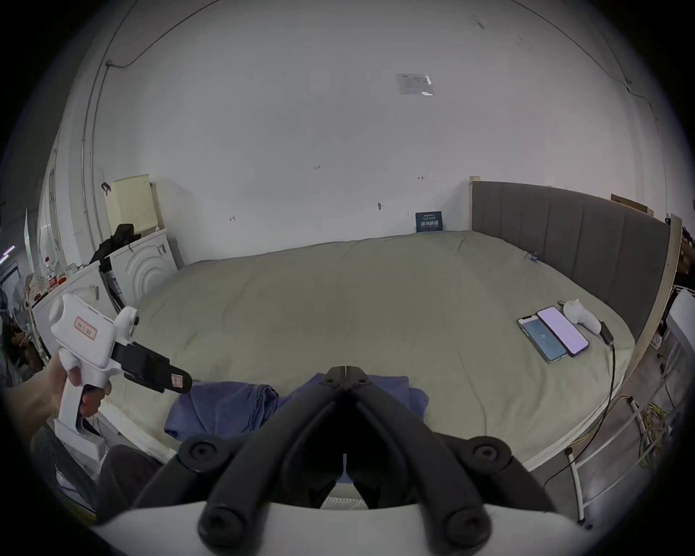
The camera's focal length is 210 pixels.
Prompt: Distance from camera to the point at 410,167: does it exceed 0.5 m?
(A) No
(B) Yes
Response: B

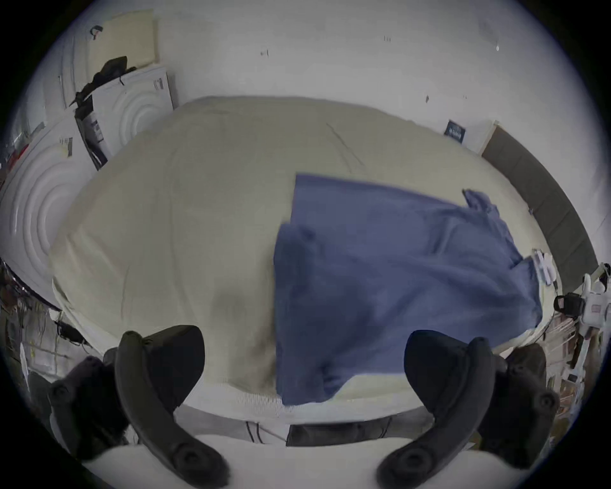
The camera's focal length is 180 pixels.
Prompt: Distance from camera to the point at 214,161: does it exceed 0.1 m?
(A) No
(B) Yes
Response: B

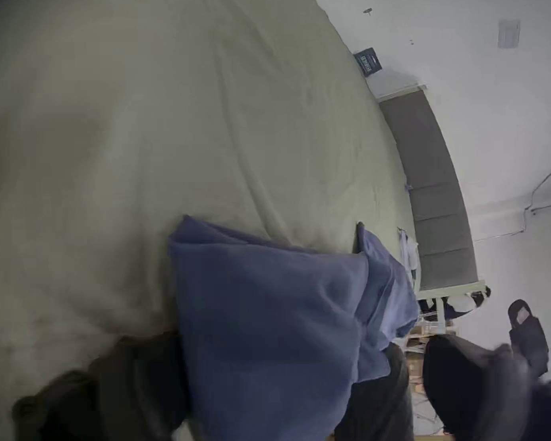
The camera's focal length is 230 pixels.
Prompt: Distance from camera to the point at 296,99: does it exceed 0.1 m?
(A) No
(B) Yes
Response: B

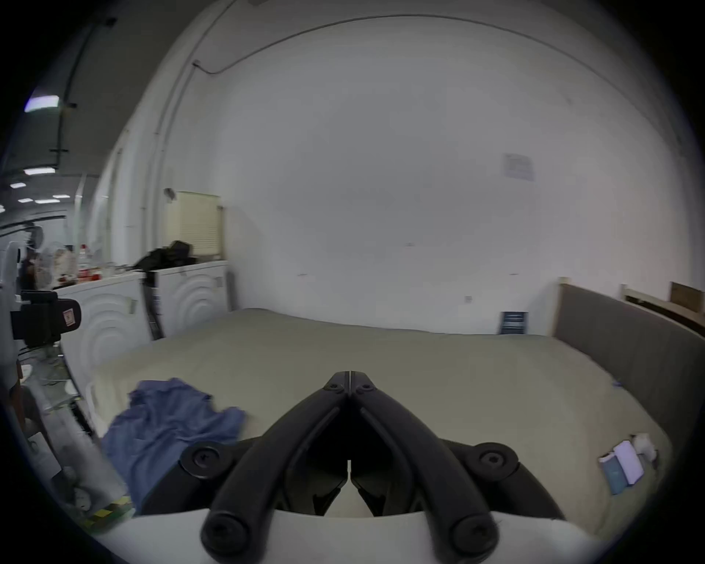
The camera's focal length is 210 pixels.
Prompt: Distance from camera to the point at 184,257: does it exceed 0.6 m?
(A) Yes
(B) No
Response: A

